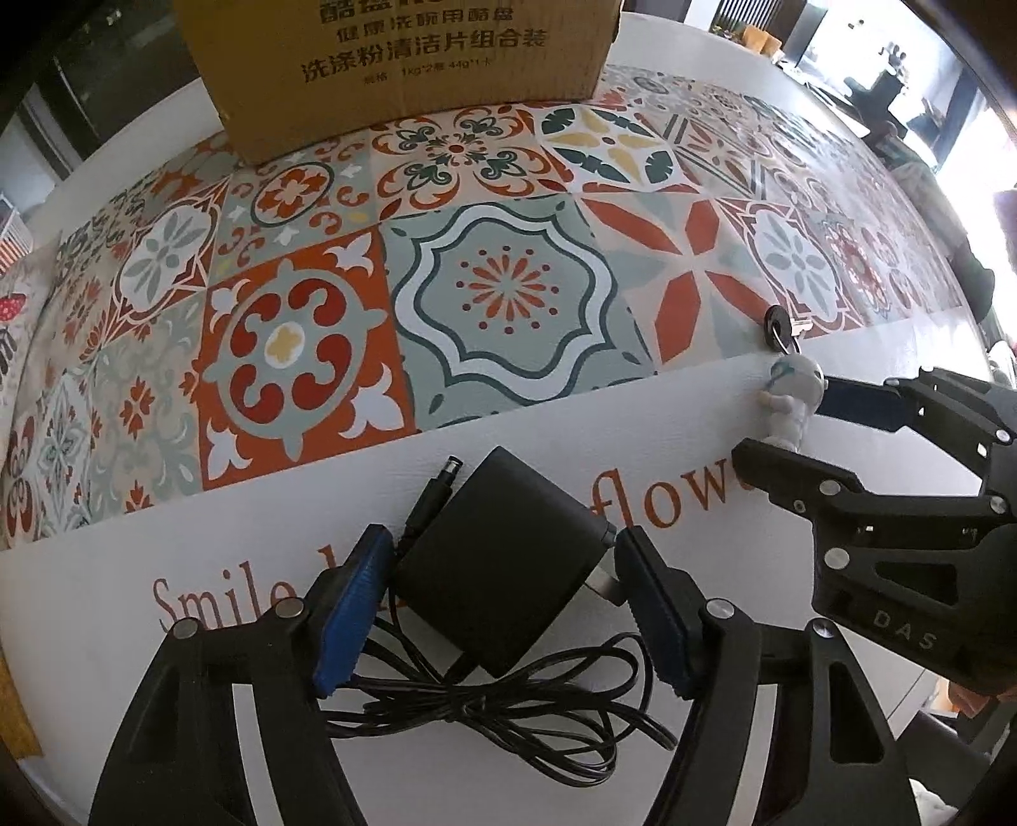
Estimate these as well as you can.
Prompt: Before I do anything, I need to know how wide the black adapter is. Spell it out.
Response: four centimetres

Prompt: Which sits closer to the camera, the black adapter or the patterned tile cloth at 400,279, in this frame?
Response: the black adapter

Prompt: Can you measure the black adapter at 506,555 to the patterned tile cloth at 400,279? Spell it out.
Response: eleven centimetres

